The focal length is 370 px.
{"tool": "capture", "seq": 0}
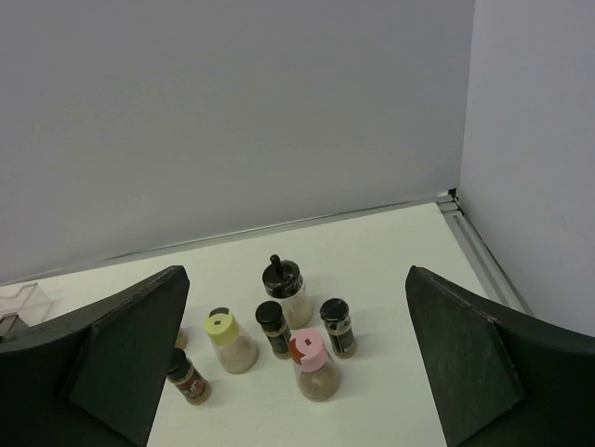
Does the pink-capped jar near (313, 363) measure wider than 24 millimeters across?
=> yes
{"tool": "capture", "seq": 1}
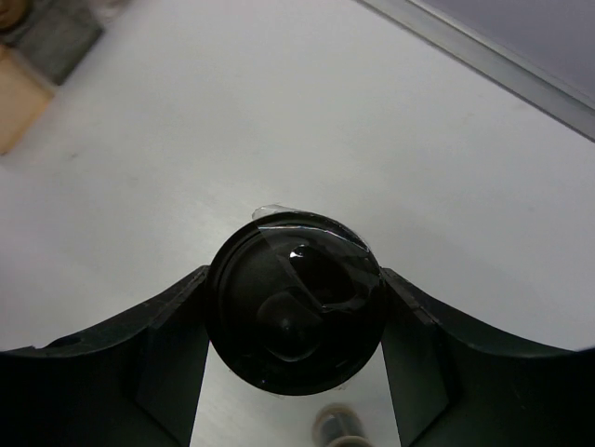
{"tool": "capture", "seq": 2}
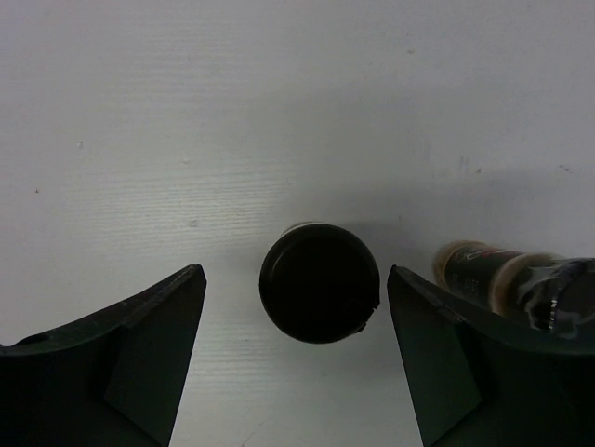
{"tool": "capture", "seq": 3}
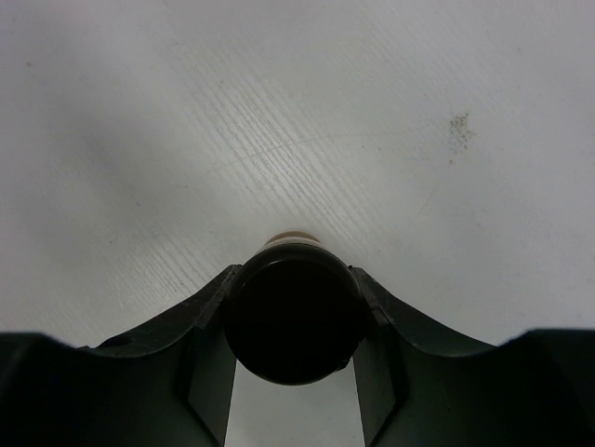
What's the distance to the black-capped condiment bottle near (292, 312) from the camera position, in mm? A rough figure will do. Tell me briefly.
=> The camera is separated from the black-capped condiment bottle near (292, 312) by 104 millimeters.
